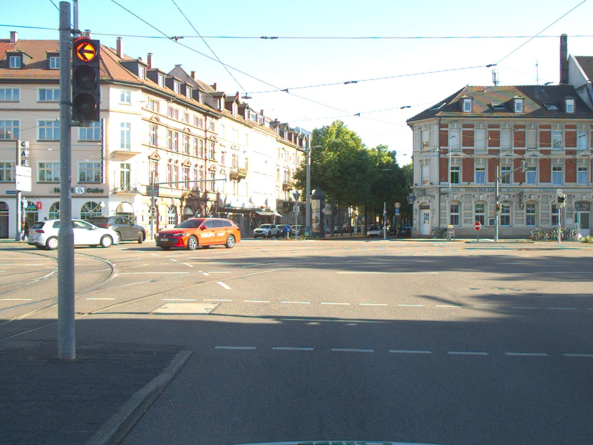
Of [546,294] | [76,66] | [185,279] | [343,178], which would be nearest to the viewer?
[76,66]

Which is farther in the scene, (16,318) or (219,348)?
(16,318)

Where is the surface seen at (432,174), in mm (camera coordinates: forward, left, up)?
(57905, -13229, 4466)

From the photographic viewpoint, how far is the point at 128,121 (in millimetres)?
58538

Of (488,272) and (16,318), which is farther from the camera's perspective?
(488,272)

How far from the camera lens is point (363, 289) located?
42.2 ft

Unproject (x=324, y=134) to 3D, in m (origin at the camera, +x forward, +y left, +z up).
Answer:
(68.25, -3.22, 9.61)

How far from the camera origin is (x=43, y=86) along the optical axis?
57.8 meters

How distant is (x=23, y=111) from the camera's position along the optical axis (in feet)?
189

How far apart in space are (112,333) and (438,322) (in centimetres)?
466

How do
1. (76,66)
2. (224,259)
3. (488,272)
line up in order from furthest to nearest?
(224,259)
(488,272)
(76,66)

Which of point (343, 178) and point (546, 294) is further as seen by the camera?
point (343, 178)

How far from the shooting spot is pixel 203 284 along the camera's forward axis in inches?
526

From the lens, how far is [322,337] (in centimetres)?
765

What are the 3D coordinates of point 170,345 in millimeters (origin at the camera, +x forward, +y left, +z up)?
(7014, 1466, -1359)

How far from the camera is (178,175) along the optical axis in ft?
221

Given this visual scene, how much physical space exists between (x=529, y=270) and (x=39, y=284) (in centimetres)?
1348

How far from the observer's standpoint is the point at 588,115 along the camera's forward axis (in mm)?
56772

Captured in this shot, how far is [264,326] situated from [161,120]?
189 ft

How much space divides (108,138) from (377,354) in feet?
180

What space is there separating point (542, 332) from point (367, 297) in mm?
3957

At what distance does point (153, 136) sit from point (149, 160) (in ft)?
8.88

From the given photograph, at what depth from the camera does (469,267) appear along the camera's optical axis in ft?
61.5
